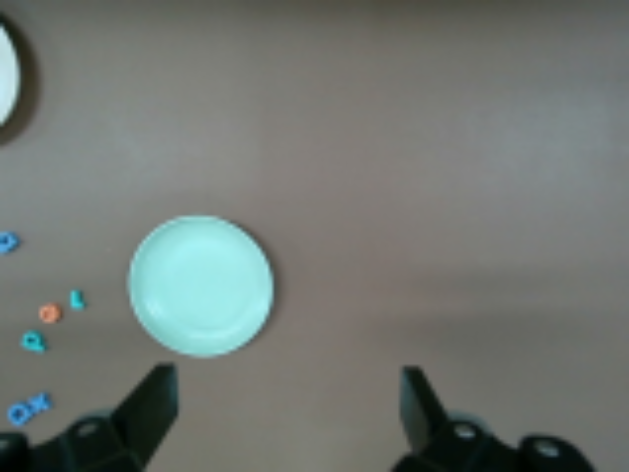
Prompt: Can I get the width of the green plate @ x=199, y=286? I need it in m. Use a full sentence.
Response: The span of the green plate @ x=199, y=286 from edge to edge is 0.200 meters.

